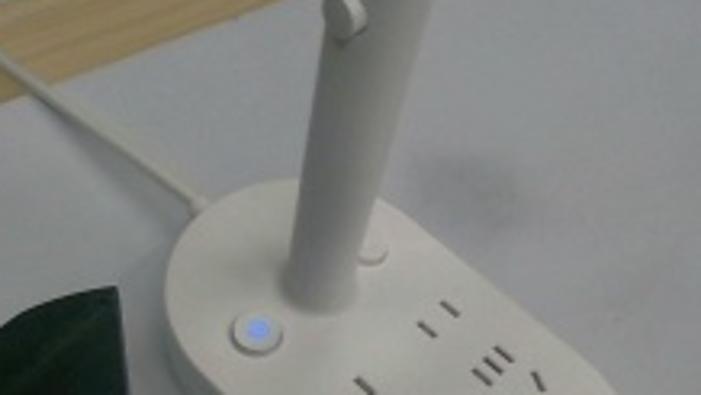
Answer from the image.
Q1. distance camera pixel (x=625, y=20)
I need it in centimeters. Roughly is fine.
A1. 44cm.

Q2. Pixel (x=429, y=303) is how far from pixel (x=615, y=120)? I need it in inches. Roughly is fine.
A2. 8in.

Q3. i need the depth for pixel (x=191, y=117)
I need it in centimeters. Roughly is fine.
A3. 32cm.

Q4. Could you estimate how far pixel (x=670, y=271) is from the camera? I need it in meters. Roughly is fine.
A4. 0.31m.

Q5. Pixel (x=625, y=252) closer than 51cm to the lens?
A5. Yes.

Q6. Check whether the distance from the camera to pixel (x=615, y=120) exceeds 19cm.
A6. Yes.

